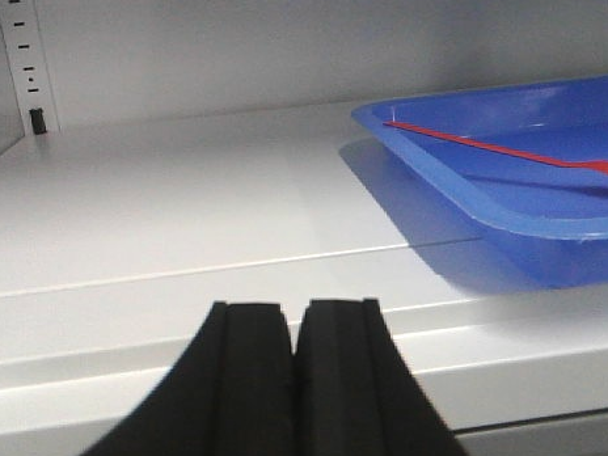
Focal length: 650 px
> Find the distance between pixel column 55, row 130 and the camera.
23.4 inches
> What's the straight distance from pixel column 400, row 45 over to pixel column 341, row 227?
13.8 inches
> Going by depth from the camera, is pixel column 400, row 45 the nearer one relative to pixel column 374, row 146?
no
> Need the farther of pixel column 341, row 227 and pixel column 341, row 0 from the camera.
pixel column 341, row 0
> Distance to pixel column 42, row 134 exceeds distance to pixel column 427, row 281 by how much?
12.8 inches
